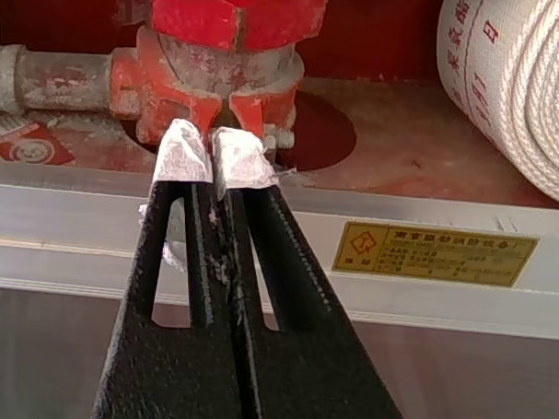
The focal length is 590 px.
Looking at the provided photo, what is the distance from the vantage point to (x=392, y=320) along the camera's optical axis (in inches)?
13.61

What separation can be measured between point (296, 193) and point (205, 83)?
0.07 meters

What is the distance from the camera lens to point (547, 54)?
290 millimetres

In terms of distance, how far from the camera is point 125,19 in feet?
1.25

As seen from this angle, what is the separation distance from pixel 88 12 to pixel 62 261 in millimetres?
174

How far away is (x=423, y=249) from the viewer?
313 mm

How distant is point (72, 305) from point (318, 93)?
0.21 m

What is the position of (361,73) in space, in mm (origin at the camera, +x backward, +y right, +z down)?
(-422, 54, -93)

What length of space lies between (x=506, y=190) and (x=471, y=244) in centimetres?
4.9

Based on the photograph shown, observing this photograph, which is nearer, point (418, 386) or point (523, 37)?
point (523, 37)

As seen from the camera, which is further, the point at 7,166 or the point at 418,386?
the point at 418,386

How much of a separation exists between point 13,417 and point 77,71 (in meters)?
0.26

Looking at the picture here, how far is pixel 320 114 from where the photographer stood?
0.39 metres

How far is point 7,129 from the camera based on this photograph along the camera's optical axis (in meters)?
0.33

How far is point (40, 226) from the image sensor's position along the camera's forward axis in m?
0.29

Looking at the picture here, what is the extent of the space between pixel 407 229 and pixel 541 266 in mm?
71

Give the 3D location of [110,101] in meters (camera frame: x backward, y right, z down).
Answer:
(-0.323, -0.094, -0.060)

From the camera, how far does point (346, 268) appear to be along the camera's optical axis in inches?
12.57

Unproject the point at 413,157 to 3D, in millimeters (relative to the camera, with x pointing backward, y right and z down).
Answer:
(-354, 73, -29)

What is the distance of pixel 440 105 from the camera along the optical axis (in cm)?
40.3
